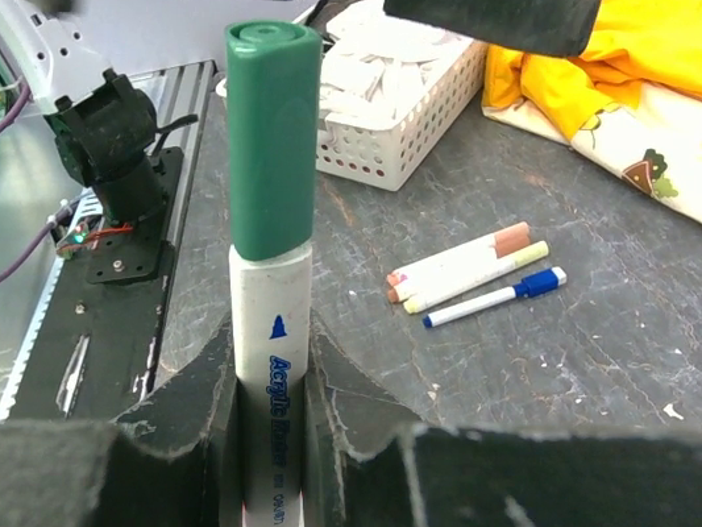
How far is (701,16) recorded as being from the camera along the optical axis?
0.566 m

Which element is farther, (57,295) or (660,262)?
(57,295)

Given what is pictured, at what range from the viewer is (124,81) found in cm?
47.0

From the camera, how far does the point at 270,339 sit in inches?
3.62

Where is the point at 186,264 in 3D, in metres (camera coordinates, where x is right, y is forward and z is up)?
(-0.154, 0.518, -0.001)

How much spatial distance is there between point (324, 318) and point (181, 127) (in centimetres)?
32.4

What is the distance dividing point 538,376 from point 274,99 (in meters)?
0.372

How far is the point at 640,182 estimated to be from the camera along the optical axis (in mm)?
482

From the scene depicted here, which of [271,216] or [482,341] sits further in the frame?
[482,341]

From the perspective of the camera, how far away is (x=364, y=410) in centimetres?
8.4

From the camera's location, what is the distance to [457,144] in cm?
58.0

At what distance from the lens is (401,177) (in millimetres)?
534

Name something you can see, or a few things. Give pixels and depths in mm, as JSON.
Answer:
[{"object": "slim white pen", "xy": [269, 320], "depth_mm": 90}]

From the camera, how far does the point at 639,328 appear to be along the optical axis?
417 millimetres

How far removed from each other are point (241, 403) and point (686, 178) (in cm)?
45.5

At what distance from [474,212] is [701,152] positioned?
0.171m

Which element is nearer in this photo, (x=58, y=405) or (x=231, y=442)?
(x=231, y=442)

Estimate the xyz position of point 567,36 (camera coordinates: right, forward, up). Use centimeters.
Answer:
(4.2, 11.6, 4.4)
